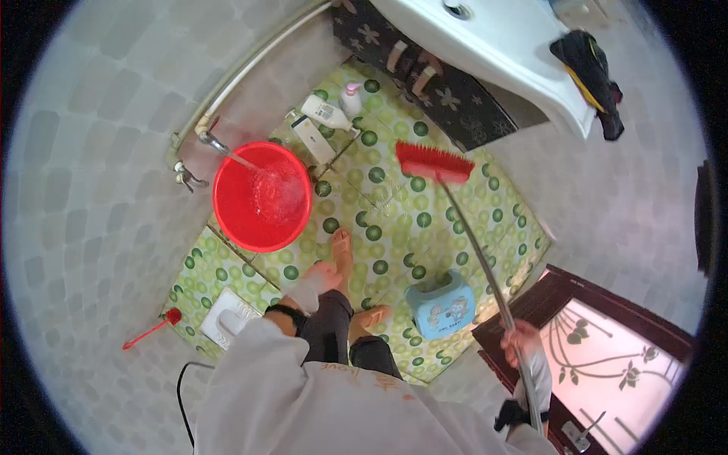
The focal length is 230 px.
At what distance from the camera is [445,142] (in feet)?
3.290

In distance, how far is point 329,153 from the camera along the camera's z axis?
971mm

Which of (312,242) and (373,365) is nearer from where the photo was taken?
(373,365)

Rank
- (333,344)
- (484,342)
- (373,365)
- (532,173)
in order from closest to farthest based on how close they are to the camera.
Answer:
1. (333,344)
2. (373,365)
3. (532,173)
4. (484,342)

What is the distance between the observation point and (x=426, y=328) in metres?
0.958

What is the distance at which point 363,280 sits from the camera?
1.090 metres

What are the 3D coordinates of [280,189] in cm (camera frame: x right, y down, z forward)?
(-33.2, -13.4, 94.6)

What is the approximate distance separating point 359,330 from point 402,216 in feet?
1.868

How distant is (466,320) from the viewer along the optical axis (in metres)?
0.987

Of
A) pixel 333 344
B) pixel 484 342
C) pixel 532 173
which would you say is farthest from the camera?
pixel 484 342

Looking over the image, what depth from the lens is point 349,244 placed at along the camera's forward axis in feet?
3.342

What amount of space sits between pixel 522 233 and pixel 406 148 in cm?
84.9

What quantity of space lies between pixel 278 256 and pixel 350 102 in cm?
75.3

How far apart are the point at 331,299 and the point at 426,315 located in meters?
0.541

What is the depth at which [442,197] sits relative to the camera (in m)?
1.035

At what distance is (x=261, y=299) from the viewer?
3.427ft

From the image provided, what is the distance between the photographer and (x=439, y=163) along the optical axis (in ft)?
3.366

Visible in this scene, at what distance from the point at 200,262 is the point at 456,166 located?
4.605 ft

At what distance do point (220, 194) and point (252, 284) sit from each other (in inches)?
18.40

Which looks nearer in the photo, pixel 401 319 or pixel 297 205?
pixel 297 205

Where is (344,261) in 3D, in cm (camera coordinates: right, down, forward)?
(-6.3, 17.8, 101.0)

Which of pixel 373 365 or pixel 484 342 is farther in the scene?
pixel 484 342

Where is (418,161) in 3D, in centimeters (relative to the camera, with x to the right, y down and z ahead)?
(27.7, -27.4, 102.1)
